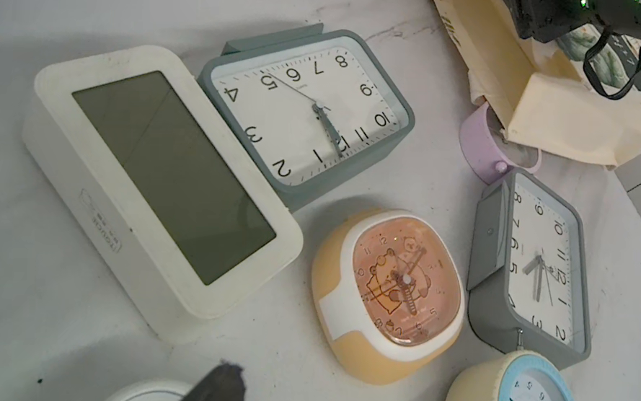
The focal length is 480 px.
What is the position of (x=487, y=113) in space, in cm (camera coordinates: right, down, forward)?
(16.2, -7.7, 44.7)

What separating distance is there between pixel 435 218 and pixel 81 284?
9.52 inches

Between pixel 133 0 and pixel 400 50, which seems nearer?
pixel 133 0

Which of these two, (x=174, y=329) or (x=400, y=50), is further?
(x=400, y=50)

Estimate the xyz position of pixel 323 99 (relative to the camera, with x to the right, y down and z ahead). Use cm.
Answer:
(0.4, -6.9, 36.1)

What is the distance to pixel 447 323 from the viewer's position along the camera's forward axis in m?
0.32

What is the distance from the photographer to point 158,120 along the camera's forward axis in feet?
0.93

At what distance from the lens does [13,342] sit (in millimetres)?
263

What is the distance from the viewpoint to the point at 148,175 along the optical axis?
268mm

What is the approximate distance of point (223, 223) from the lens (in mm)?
275

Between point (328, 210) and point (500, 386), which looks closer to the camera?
point (500, 386)

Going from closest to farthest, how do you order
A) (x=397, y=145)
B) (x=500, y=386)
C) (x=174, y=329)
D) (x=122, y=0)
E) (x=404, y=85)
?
(x=174, y=329) < (x=500, y=386) < (x=122, y=0) < (x=397, y=145) < (x=404, y=85)

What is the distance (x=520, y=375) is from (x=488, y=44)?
0.30 metres

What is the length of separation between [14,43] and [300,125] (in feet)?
0.52

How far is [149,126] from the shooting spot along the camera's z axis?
0.911 ft

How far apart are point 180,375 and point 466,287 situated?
0.682 feet

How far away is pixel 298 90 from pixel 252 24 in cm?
8.7

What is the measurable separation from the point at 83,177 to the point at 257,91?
0.369 ft

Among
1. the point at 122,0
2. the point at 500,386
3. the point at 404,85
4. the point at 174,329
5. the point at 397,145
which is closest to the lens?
the point at 174,329

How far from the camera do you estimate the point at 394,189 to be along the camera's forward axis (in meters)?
0.40

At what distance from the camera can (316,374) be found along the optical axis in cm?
31.4

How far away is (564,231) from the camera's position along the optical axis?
43.2cm

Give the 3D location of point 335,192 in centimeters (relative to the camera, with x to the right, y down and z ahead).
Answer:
(1.4, -0.6, 37.3)
